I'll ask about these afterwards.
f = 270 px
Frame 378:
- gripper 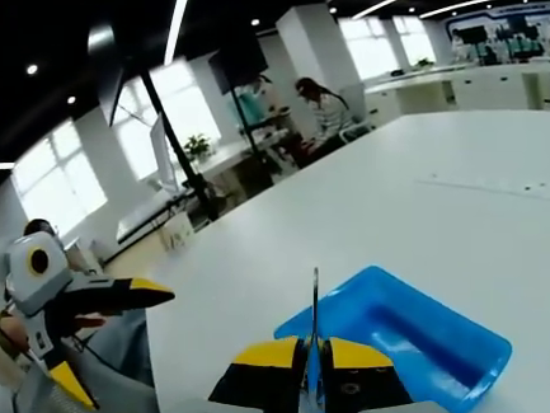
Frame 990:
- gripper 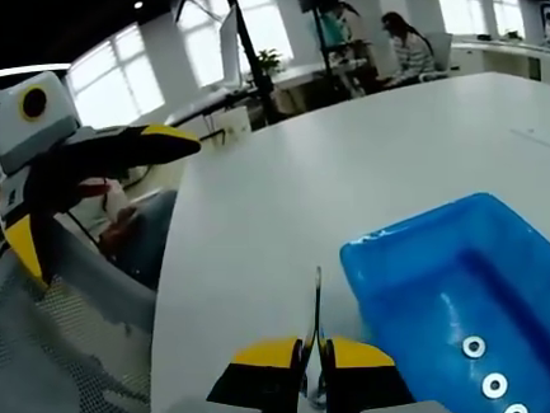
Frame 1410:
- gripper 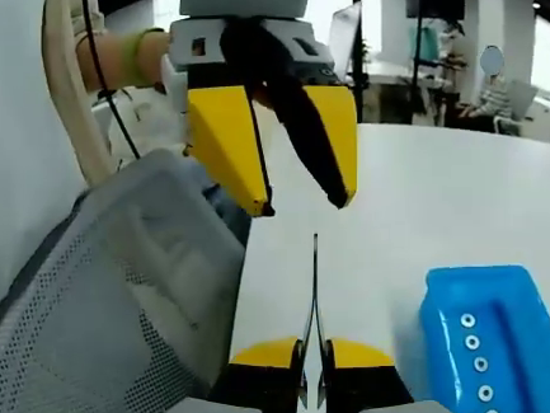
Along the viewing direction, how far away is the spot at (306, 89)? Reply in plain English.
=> 0.10 m.
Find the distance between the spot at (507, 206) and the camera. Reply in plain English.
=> I'd estimate 0.34 m.
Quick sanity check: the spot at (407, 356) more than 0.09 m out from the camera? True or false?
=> true
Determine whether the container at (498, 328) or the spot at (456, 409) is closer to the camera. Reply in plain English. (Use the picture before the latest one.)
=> That's the spot at (456, 409).
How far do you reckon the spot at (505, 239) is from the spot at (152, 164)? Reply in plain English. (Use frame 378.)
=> The distance is about 4.42 m.
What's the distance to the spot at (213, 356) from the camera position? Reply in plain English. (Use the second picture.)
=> Close to 0.18 m.
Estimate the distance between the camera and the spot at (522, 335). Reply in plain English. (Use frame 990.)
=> That's 0.10 m.
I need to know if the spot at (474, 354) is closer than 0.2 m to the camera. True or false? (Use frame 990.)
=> true
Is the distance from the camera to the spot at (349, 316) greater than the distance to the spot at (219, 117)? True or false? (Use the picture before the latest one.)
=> false
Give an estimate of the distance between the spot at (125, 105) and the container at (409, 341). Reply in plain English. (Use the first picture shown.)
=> Close to 4.65 m.
